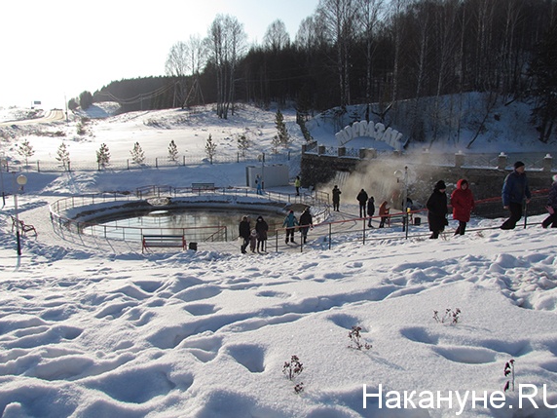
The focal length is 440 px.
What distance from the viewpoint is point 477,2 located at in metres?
42.2

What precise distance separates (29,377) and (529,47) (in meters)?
54.5

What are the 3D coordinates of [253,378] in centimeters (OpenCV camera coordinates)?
(-24, 167, 434)

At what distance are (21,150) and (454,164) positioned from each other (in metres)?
36.3

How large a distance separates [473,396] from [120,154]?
42224mm

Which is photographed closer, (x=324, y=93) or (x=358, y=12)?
(x=358, y=12)

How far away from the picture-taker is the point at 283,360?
4.66 m

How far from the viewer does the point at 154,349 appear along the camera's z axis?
5.25 metres

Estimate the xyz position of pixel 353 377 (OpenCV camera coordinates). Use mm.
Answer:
(732, 1634, 4260)

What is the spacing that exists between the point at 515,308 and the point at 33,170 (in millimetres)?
36975

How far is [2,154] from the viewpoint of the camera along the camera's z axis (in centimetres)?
4131

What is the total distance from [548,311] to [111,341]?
545 centimetres

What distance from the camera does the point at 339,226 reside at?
18.8 m

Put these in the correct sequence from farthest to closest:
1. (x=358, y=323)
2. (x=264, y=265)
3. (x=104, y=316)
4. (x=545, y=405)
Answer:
(x=264, y=265)
(x=104, y=316)
(x=358, y=323)
(x=545, y=405)

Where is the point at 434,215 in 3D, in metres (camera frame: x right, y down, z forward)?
(3.63, 0.16, 10.21)

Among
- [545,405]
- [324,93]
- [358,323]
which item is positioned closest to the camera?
[545,405]

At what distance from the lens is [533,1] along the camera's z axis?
4828 centimetres

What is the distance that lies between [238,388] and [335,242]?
11824mm

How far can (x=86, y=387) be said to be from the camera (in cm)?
446

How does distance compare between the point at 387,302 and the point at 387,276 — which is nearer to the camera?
the point at 387,302

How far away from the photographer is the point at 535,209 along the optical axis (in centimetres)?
1665

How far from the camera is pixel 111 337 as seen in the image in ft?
18.6

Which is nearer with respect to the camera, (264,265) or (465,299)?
(465,299)
